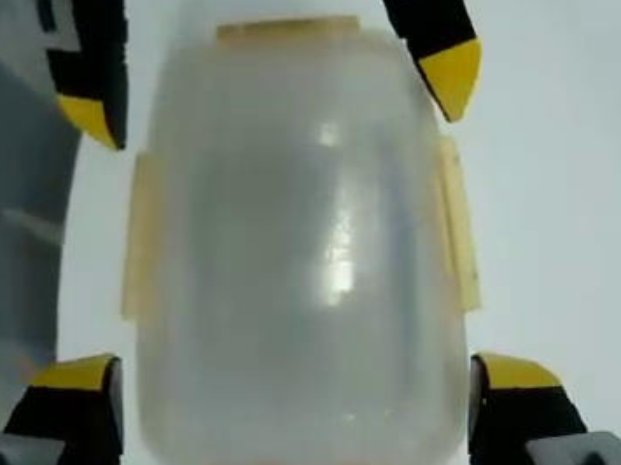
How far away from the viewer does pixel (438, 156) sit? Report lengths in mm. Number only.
197

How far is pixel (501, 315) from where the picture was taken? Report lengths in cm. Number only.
17.5

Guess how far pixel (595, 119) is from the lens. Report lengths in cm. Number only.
19.8

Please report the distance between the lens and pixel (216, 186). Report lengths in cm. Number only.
19.9

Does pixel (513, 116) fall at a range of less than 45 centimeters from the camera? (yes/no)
yes

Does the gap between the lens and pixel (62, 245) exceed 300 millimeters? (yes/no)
no

